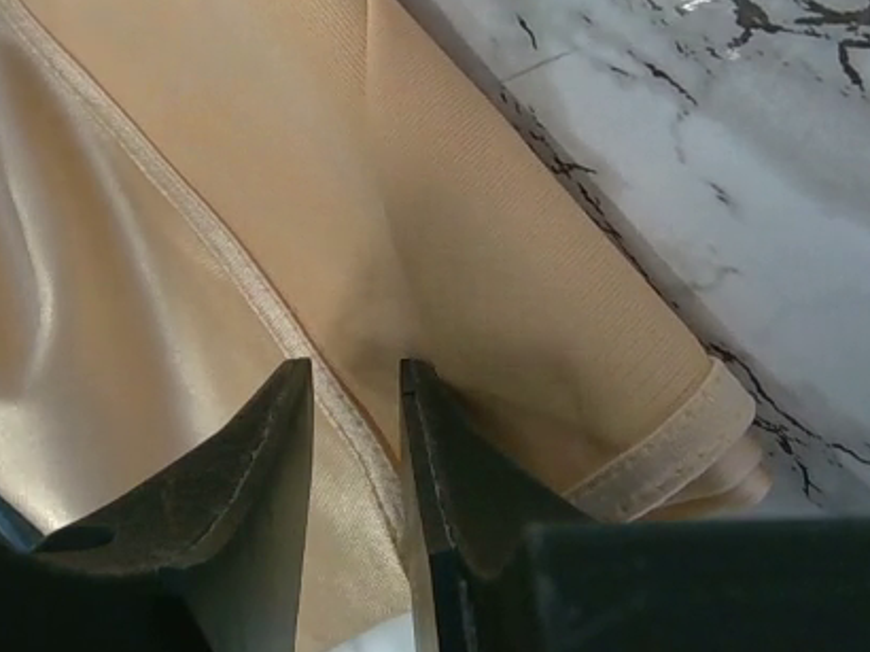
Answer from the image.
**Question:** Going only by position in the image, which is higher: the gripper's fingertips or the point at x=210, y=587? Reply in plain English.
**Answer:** The gripper's fingertips are higher in the image.

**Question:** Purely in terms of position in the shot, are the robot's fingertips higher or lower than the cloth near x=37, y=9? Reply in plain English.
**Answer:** The robot's fingertips are lower in the shot.

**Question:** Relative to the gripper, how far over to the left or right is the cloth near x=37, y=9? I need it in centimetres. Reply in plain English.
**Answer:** 6.8 cm left, roughly.

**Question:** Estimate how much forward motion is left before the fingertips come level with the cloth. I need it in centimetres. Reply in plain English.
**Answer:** That'd be 7.5 cm.

